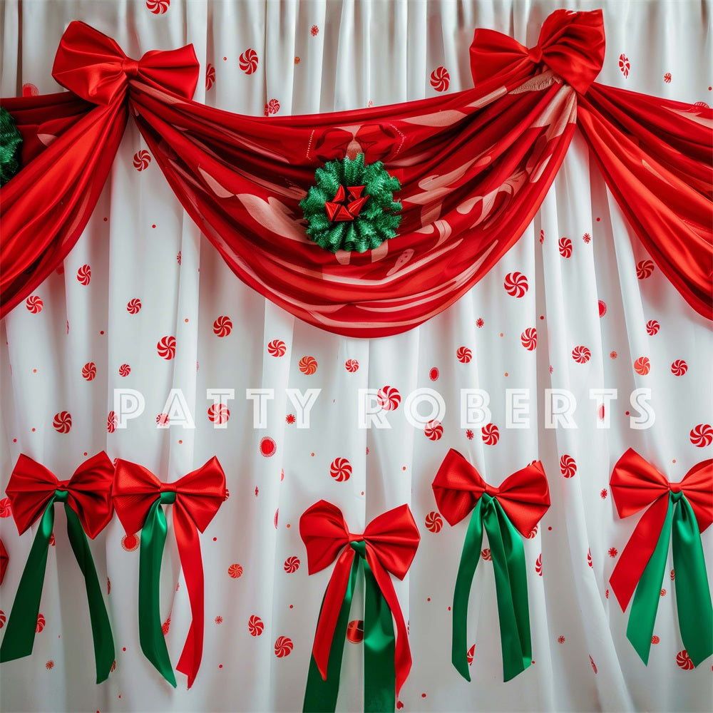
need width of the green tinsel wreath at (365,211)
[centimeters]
about 13.4 centimeters
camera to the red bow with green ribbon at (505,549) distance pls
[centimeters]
about 91.9 centimeters
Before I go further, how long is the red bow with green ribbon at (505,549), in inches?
about 12.7 inches
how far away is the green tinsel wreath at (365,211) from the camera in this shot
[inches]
about 34.2 inches
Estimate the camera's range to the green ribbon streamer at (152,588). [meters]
about 0.904 meters
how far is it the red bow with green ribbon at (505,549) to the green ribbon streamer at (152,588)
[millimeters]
about 483 millimeters
